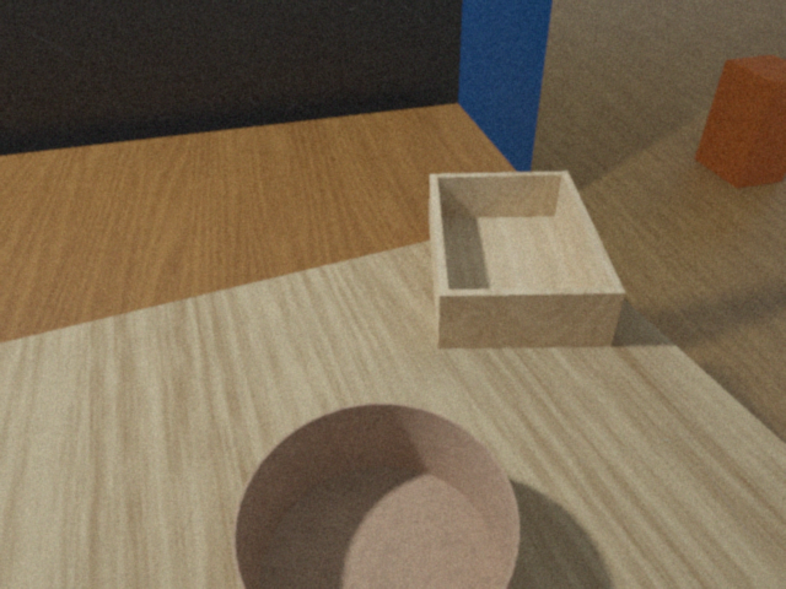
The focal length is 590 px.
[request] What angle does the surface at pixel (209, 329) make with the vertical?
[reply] Approx. 90 deg
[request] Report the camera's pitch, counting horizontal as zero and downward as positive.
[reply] Approx. 39 deg
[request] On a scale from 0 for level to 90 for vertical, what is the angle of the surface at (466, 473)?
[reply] Approx. 89 deg
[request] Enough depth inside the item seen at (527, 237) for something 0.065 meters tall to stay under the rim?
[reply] No
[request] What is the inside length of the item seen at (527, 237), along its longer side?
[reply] Approx. 0.129 meters
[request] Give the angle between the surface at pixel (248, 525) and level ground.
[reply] Approx. 90 deg
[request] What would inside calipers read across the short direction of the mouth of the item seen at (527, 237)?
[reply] Approx. 0.088 meters
